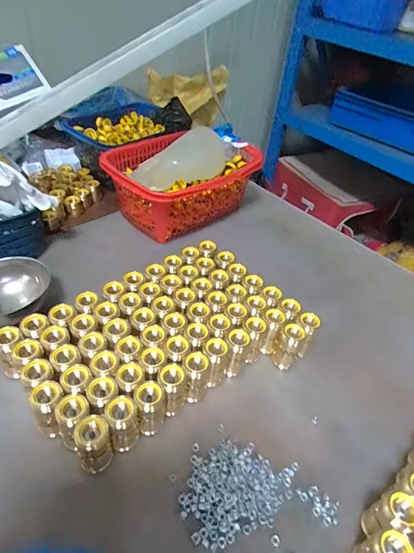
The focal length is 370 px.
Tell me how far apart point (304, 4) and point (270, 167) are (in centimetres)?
56.8

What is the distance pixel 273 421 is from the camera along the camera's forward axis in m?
0.427

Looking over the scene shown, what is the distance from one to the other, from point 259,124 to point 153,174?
1083 millimetres

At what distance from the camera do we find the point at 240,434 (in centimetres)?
40.9

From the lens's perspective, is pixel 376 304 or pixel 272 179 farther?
pixel 272 179

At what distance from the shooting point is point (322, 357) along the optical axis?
1.706ft

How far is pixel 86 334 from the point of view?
0.426m

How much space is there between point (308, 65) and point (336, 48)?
107mm

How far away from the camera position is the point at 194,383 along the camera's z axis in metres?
0.415

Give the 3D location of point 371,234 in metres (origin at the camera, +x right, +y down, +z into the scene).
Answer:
(0.742, -0.188, 1.647)

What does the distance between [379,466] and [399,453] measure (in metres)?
0.032

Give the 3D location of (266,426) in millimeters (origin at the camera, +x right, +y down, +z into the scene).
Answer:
(69, 173, 421)

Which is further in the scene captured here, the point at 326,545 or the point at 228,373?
the point at 228,373

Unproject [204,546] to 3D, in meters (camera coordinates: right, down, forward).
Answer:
(-0.002, 0.244, 0.330)

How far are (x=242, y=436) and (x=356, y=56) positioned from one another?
1439 millimetres

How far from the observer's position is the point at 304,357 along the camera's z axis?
0.510 metres

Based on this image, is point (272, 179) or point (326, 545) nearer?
point (326, 545)

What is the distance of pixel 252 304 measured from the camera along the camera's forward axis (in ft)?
1.619

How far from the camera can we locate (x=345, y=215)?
1.390 metres

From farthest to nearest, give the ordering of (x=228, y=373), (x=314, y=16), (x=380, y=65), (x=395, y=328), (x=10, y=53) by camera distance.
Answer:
(x=380, y=65) > (x=314, y=16) > (x=10, y=53) > (x=395, y=328) > (x=228, y=373)

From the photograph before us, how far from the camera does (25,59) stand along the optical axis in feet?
2.502

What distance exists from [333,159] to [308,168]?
109 millimetres

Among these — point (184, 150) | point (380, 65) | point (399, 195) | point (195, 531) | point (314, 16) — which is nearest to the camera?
point (195, 531)
